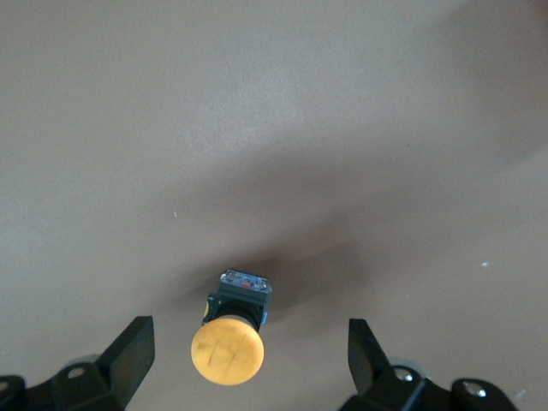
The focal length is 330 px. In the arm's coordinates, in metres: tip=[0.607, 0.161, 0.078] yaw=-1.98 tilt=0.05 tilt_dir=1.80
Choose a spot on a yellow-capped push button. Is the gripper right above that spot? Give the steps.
Yellow-capped push button: pixel (230, 347)
Going straight down, the gripper lands at: (263, 279)
Error right in the picture: about -0.013 m
Error up in the picture: about -0.015 m
Picture right, in the arm's axes = (cos(yaw), sin(yaw)) = (cos(-1.98), sin(-1.98)) = (-0.398, -0.917)
Picture up, in the arm's axes = (-sin(yaw), cos(yaw)) = (0.917, -0.398)
Move = error right * picture right + error up * picture up = -0.013 * (-0.398, -0.917) + (-0.015) * (0.917, -0.398) = (-0.009, 0.018) m
Target = tip + move = (0.607, 0.161) + (-0.009, 0.018) = (0.598, 0.179) m
Length of the move = sqrt((-0.009)^2 + 0.018^2) = 0.02012 m
Lined up (within 0.02 m)? 0.02012 >= 0.02, so no
